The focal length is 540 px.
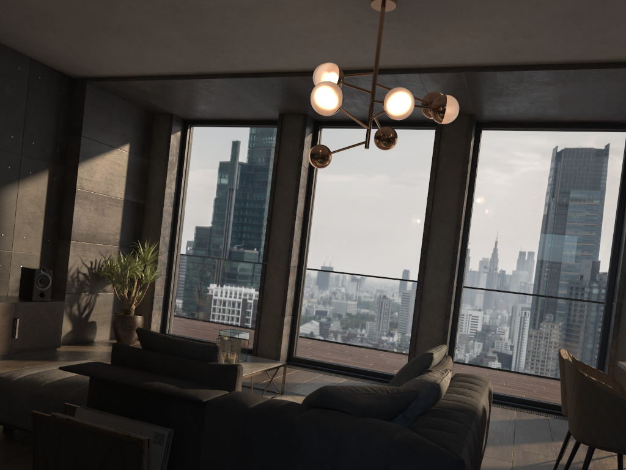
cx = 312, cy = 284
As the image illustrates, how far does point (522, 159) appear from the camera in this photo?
19.0 ft

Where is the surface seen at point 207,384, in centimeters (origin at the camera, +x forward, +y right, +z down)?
(264, -51, 49)

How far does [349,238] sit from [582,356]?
282 cm

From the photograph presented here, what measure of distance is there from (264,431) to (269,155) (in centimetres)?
516

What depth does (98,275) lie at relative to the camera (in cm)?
663

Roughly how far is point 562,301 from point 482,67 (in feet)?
8.39

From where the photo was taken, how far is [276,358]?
257 inches

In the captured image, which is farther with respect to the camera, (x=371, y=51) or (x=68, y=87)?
(x=68, y=87)

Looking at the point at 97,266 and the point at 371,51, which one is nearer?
the point at 371,51

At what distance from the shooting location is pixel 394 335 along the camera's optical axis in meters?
6.26

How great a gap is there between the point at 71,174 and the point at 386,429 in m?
5.37

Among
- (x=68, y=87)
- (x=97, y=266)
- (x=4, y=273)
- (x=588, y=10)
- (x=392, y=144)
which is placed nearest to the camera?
(x=588, y=10)

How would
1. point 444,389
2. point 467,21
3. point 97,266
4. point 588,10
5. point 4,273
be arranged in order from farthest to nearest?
point 97,266 → point 4,273 → point 467,21 → point 588,10 → point 444,389

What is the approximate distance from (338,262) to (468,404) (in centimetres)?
383

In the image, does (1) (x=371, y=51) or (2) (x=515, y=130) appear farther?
(2) (x=515, y=130)

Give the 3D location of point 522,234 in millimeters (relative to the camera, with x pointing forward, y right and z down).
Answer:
(5774, 2246, -539)

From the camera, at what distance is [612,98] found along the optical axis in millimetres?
4810

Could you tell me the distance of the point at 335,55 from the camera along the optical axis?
4.69 meters

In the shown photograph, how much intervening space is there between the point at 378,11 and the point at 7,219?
4246 millimetres

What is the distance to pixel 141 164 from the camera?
711cm

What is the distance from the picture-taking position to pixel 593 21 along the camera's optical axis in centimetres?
361

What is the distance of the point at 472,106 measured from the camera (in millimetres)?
5453

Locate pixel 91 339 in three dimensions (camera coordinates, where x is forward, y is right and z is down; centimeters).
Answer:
(664, -273, 68)
